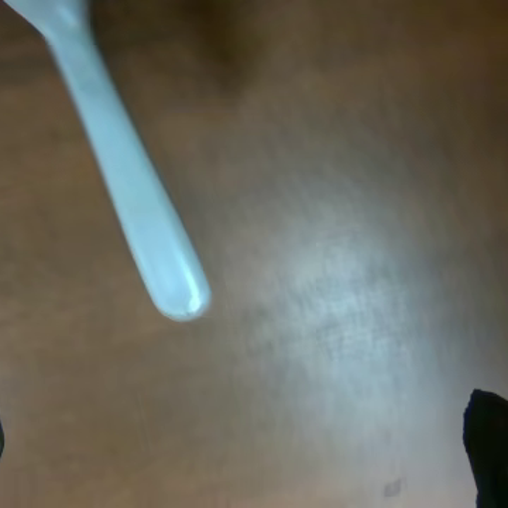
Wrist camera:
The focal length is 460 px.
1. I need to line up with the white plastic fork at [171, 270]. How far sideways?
Left: 1.8 centimetres
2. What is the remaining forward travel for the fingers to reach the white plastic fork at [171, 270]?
7.4 centimetres
